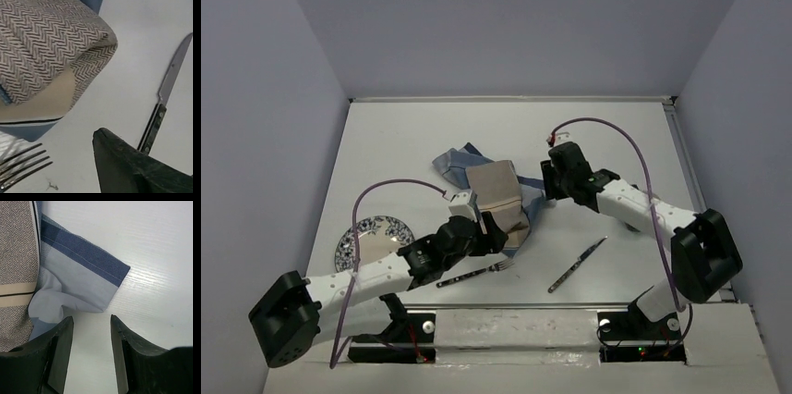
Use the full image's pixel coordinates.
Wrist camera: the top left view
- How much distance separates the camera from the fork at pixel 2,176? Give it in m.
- around 0.219 m
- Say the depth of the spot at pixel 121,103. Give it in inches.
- around 12.4 in
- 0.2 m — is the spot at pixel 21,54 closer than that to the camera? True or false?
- true
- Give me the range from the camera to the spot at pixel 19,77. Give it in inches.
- around 6.0 in
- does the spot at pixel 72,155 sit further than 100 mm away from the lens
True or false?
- true
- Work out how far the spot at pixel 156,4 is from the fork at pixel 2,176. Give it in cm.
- around 26.7 cm
